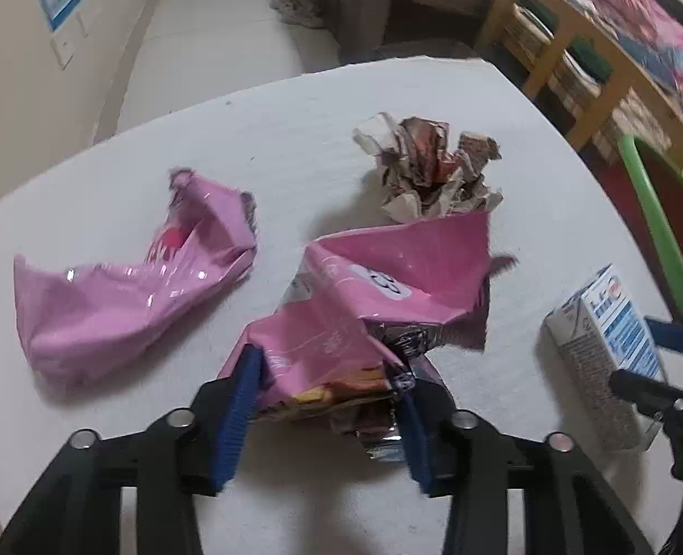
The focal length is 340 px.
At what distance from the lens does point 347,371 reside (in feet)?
0.307

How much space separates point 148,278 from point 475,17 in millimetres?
951

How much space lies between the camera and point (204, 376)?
14.5 centimetres

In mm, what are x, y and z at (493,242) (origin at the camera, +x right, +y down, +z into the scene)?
(97, -22, 200)

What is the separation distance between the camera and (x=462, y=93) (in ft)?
0.850

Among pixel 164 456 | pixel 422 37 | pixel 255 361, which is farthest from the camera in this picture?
pixel 422 37

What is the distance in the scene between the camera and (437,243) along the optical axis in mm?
105

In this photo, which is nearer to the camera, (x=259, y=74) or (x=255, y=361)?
(x=255, y=361)

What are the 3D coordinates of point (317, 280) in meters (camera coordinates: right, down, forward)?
(-0.008, 0.001, 0.108)

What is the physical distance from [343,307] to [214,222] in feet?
0.268

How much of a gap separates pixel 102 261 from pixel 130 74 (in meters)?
1.113

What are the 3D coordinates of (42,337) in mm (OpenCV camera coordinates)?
(-121, 25, 96)

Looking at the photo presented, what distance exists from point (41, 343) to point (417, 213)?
178 mm

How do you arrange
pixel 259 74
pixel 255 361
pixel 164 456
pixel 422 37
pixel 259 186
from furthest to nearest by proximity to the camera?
pixel 259 74 → pixel 422 37 → pixel 259 186 → pixel 255 361 → pixel 164 456

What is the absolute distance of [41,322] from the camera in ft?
0.314

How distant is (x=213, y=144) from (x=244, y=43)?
1.091 m

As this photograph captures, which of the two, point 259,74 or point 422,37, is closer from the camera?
point 422,37

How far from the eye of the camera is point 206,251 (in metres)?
0.146

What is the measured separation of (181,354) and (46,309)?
0.069 meters

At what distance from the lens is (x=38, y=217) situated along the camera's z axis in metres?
0.157

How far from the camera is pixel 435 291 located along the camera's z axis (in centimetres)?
10.7

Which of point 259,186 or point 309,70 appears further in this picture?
point 309,70

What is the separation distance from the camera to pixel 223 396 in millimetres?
84
